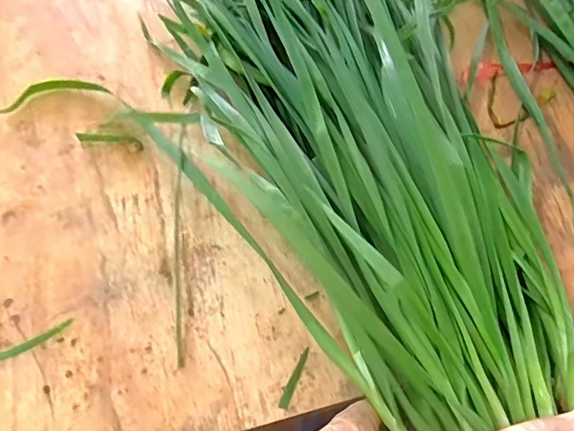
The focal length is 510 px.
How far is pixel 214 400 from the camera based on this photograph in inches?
11.29

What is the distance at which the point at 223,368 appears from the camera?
296 mm

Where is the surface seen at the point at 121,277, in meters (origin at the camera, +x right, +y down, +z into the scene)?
(-0.094, 0.041, 0.339)

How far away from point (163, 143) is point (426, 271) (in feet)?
0.682

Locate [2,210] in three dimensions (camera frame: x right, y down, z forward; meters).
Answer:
(-0.170, 0.002, 0.378)

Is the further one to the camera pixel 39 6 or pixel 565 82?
pixel 39 6

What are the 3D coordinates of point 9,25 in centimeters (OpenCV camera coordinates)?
(-19.5, -13.3, 47.1)

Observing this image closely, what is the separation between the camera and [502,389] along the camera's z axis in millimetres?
211

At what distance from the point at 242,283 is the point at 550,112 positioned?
0.815ft

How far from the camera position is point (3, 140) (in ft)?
1.343

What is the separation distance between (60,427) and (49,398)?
1.8cm

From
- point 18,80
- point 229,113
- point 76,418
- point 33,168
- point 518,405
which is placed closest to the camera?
point 518,405

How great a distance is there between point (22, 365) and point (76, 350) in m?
0.028

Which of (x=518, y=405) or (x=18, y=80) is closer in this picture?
(x=518, y=405)

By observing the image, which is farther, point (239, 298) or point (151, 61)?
point (151, 61)

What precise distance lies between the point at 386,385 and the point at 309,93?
0.171 meters

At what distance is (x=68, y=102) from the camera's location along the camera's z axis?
417 mm

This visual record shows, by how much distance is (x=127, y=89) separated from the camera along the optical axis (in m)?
0.422

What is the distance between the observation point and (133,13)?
459 mm

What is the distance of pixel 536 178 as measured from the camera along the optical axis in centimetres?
33.1

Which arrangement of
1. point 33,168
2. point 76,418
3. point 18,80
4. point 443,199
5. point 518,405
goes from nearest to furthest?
point 518,405 < point 443,199 < point 76,418 < point 33,168 < point 18,80

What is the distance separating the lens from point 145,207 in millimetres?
364

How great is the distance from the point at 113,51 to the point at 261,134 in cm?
16.9
